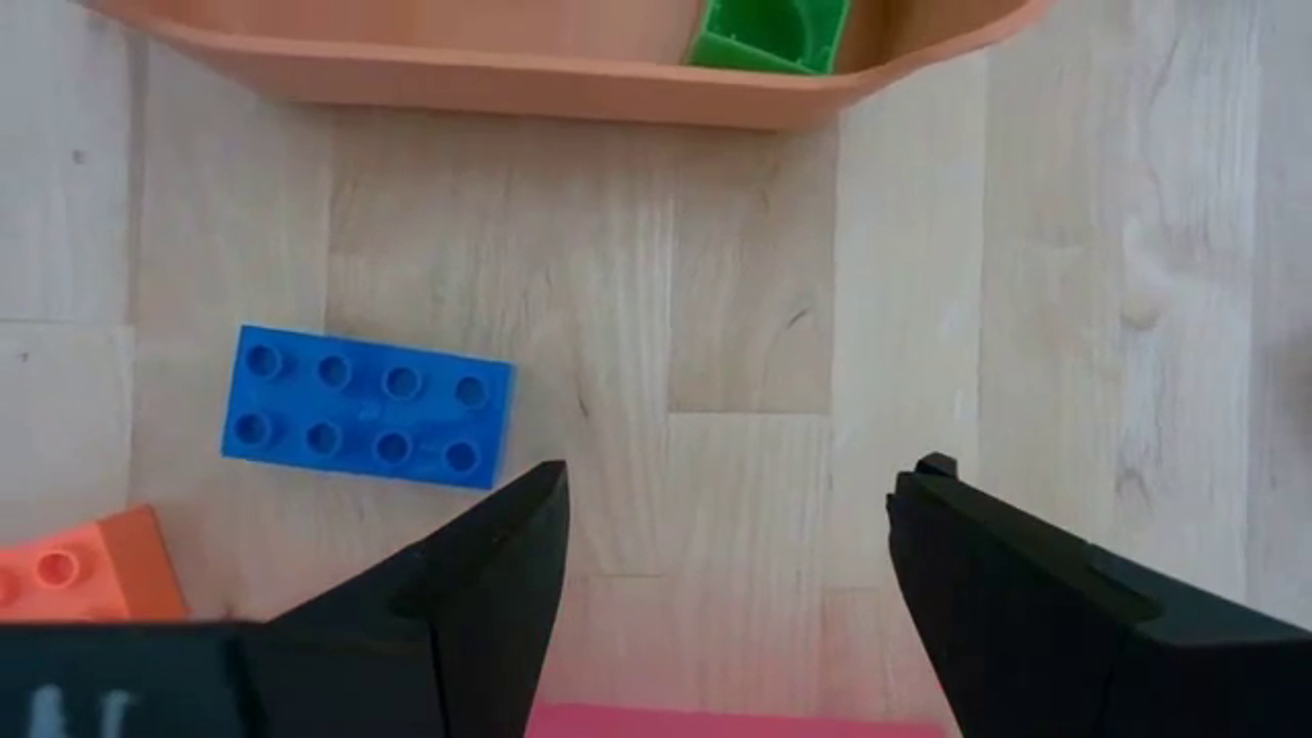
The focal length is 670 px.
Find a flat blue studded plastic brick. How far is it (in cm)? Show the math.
Pixel: (367, 406)
Endpoints: (229, 390), (505, 428)
Size in the image = √((505 - 229)² + (428 - 390)²) = 279 px
True size ≈ 6.3 cm
Distance from the camera = focal length · true size / size in the image = 670 · 6.3 / 279 = 15.1 cm
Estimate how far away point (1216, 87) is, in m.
0.208
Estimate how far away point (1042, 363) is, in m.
0.200
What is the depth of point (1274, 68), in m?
0.211
